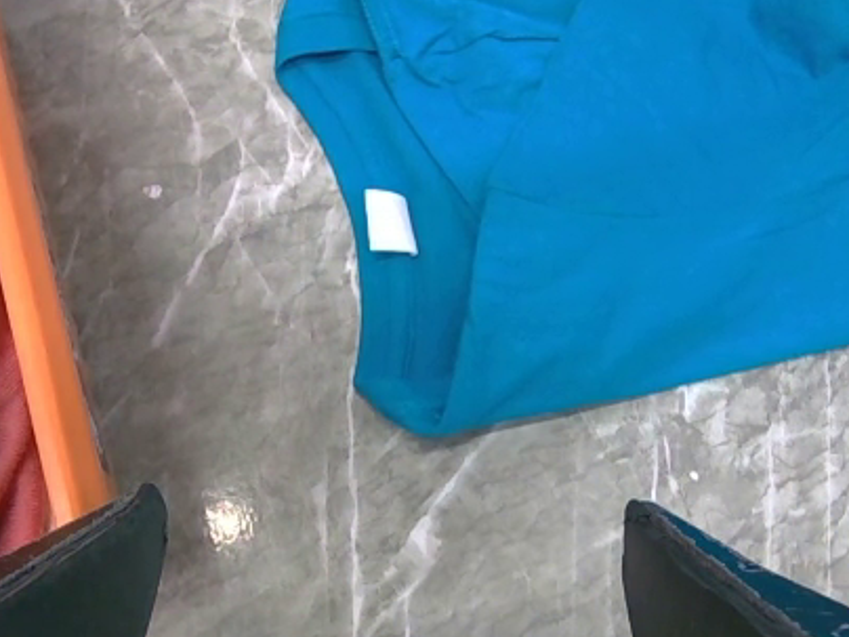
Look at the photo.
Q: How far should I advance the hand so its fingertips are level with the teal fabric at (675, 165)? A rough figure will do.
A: about 24 cm
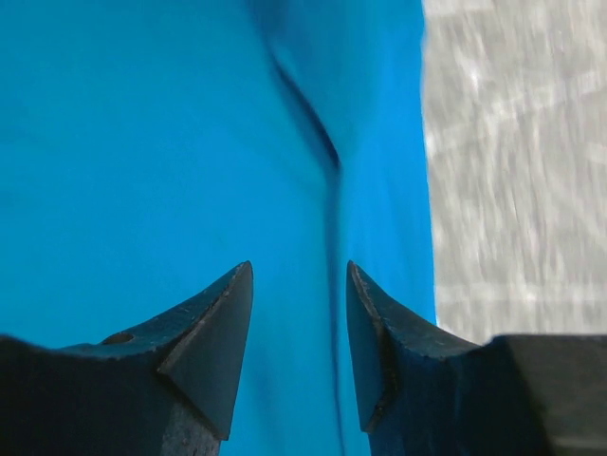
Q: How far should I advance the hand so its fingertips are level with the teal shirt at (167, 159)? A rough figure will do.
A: about 10 cm
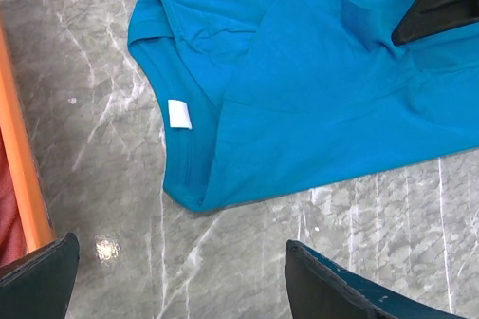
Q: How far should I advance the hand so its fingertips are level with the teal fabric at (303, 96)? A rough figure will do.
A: about 24 cm
